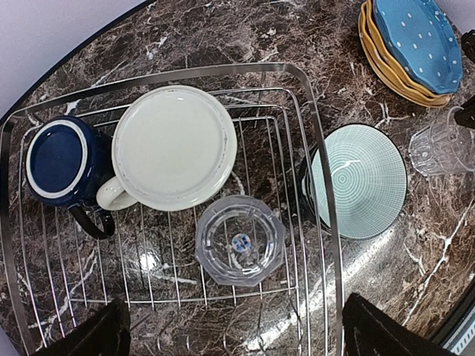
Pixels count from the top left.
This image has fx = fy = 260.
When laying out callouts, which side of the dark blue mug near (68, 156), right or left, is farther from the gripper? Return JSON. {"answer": "left"}
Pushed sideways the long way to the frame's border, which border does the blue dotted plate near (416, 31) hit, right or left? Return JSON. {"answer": "left"}
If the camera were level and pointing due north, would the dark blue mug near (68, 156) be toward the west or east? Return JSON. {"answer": "west"}
